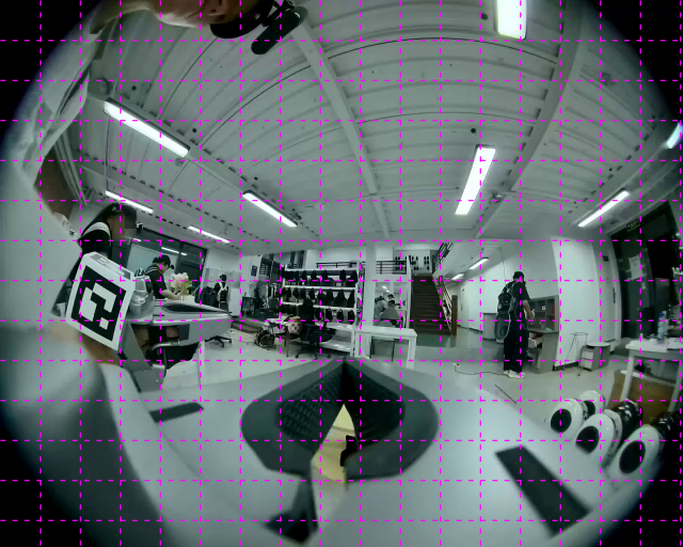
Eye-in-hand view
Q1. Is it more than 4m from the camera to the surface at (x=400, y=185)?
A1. No.

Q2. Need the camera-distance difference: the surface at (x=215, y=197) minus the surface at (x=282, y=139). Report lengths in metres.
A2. ~1.02m.

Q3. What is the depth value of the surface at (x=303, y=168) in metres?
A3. ~2.03m.

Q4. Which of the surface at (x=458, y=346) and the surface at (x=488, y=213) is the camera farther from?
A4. The surface at (x=458, y=346).

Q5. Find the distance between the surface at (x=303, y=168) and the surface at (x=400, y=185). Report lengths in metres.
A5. ~1.50m.

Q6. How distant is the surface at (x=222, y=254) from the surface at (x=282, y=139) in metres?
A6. ~5.22m.

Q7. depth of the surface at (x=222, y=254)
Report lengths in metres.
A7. ~5.09m.

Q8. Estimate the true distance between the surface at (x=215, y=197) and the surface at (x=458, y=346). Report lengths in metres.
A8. ~6.13m.

